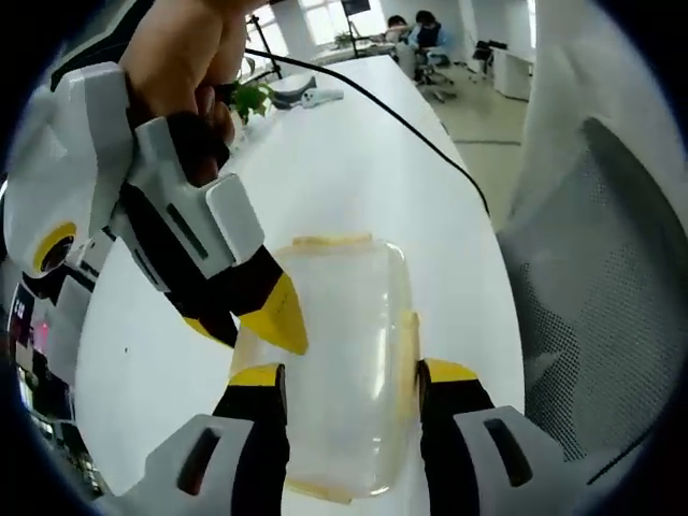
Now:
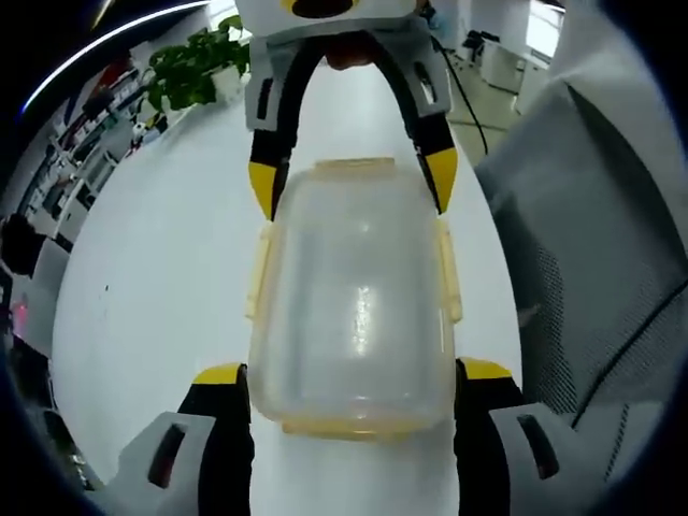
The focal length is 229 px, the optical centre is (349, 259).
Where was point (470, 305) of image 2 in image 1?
hidden
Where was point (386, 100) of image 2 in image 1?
[397, 148]
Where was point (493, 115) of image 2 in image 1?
[509, 129]
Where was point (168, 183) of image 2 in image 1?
hidden
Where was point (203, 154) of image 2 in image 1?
hidden
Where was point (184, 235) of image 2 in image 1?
hidden
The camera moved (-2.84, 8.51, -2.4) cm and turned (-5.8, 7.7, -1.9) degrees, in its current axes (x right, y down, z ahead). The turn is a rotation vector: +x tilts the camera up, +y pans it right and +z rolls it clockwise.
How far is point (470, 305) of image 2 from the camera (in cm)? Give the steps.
Match in image 1: hidden, so can't triangulate
Depth ≈ 17.7 cm
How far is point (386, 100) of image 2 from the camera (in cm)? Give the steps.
Match in image 1: (397, 148)
Lens distortion: too large to triangulate
Depth ≈ 35.3 cm
